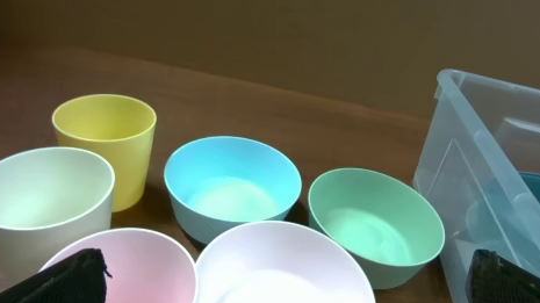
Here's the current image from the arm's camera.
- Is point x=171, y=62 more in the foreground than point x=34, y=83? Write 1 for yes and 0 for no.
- 0
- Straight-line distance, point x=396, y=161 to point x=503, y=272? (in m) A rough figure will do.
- Roughly 0.42 meters.
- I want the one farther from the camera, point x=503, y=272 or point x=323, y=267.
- Point x=323, y=267.
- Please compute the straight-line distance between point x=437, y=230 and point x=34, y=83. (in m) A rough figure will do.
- Roughly 0.52 meters.
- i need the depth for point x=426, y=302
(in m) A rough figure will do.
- Roughly 0.31 meters.
